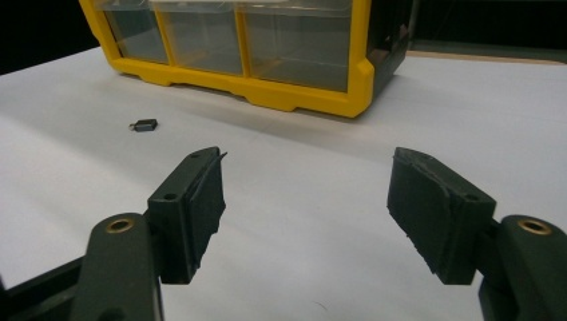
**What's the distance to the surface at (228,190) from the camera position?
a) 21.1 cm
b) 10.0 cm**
a

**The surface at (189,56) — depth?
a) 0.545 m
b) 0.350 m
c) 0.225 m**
b

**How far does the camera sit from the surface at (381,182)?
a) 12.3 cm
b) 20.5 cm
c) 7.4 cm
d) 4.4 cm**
b

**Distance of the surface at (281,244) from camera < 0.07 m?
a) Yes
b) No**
b

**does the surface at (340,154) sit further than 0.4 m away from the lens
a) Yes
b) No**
b

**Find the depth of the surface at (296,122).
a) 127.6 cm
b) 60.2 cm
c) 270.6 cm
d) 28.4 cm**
d

